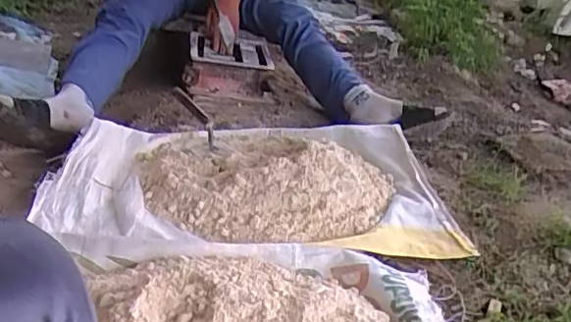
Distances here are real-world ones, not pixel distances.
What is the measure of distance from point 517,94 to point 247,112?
1519mm

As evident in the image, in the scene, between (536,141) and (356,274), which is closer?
(356,274)

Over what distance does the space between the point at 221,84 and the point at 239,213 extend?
559 mm

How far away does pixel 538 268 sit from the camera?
1.114 meters

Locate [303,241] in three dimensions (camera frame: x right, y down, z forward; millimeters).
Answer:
(34, 150, 1079)

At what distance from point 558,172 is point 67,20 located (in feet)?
5.313

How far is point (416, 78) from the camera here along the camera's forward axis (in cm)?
205.1

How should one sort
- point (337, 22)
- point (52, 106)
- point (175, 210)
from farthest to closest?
point (337, 22)
point (52, 106)
point (175, 210)

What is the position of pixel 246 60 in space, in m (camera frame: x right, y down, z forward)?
(-0.105, -0.272, 1.560)

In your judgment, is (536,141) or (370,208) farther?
(536,141)

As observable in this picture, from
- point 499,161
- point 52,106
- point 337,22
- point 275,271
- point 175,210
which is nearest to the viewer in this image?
point 275,271

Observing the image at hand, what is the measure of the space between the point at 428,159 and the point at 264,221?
0.576 m

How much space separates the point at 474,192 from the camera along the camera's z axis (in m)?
1.355

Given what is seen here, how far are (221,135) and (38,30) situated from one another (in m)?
0.797

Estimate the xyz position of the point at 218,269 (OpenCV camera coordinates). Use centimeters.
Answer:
(-10.9, 17.6, 93.5)

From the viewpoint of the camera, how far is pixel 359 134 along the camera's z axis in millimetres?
1443

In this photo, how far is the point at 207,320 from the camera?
0.840 meters

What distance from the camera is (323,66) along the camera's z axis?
5.450ft

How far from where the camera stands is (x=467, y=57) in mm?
2195

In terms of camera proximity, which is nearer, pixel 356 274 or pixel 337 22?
pixel 356 274

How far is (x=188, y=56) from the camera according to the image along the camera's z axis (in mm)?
1645

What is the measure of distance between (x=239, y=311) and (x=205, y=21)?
0.945m

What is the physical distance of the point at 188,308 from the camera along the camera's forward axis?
0.866 metres
